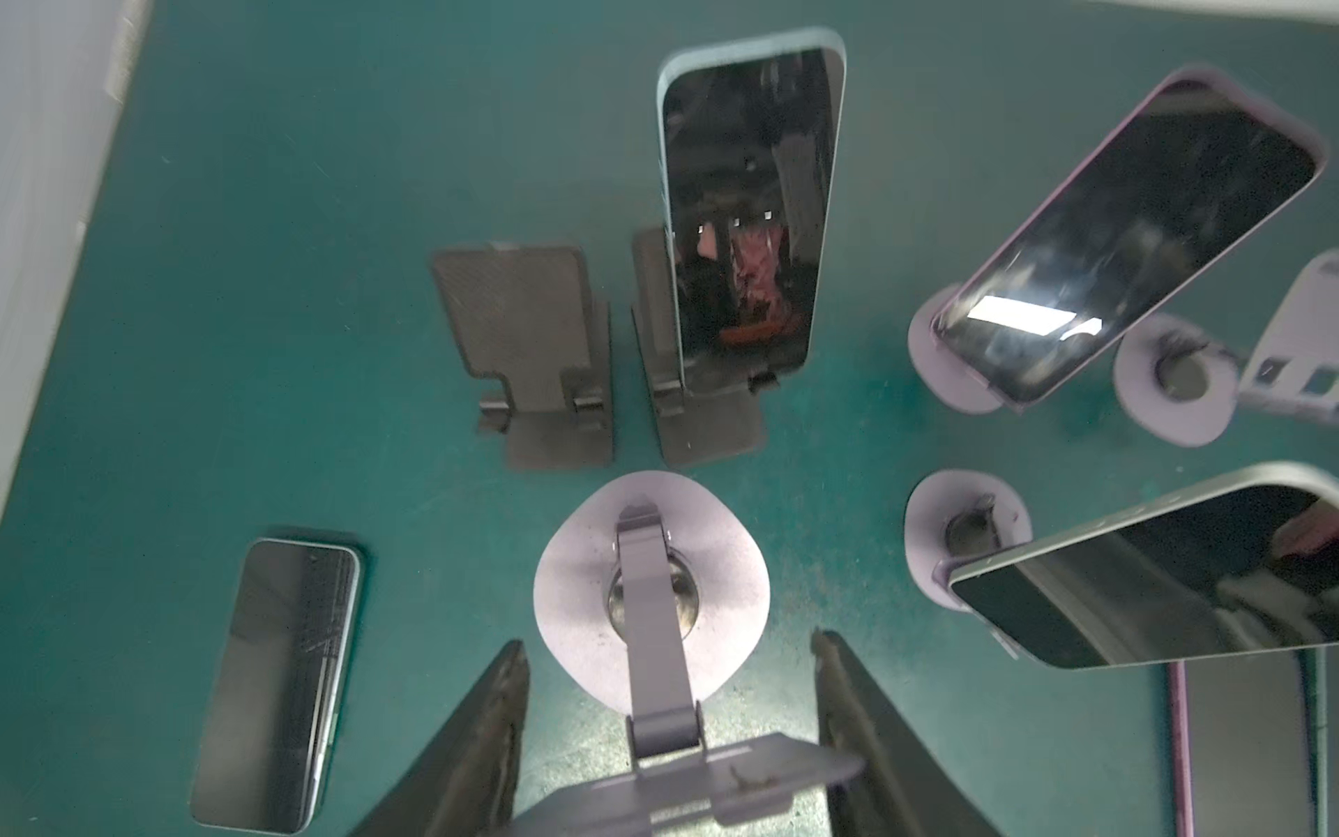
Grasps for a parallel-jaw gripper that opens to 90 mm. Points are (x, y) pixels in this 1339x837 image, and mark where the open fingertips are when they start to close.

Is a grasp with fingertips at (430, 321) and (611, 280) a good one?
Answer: Yes

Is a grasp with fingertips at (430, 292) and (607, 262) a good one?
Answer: Yes

